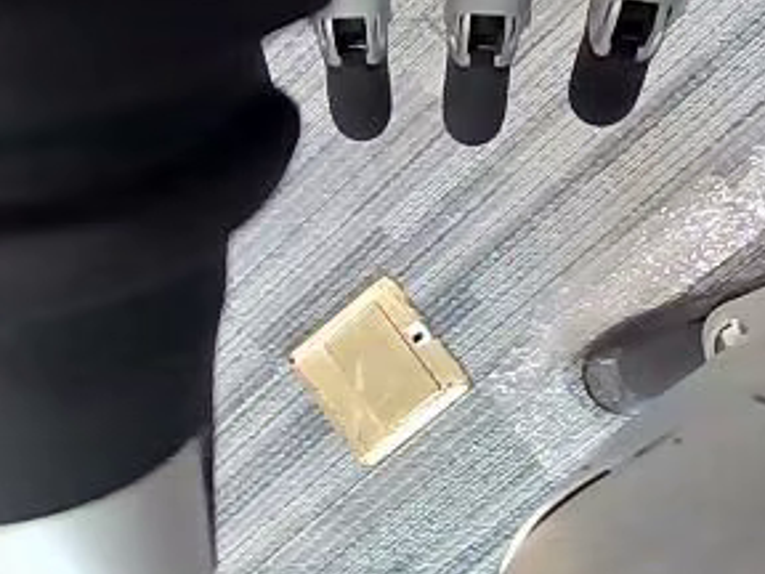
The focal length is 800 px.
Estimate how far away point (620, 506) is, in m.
0.130
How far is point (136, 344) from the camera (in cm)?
6.1
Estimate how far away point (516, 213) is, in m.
0.607
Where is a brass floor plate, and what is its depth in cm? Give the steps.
Pixel: (378, 368)
Edge pixels: (335, 313), (420, 429)
Size in pixels = sqrt((420 - 335)^2 + (429 - 313)^2) = 144 px
Actual size ≈ 11.1 cm
Distance = focal length * actual size / size in pixels = 800 * 11.1 / 144 = 61.7 cm
